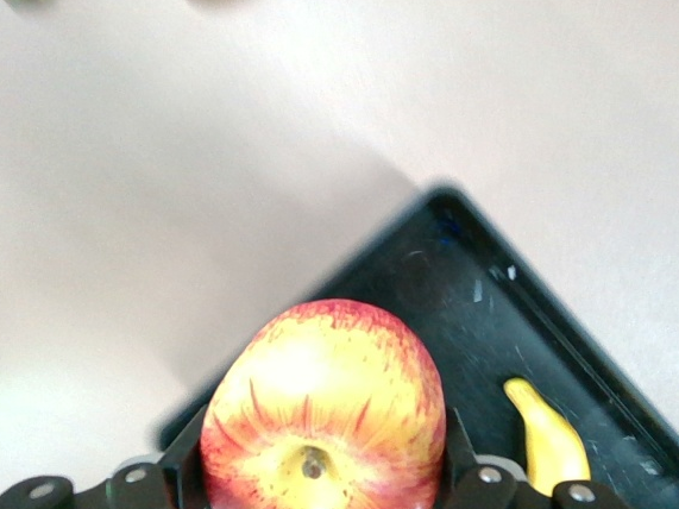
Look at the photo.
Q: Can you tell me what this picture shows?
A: A dark gripper holds a red and yellow apple in front of a black tray with a yellow banana, all above a pale surface.
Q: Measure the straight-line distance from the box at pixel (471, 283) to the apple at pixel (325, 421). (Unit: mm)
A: approximately 239 millimetres
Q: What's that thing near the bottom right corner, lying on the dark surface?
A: It looks like a small yellow banana.
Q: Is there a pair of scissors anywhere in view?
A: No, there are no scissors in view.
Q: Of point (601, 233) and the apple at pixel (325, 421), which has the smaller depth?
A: the apple at pixel (325, 421)
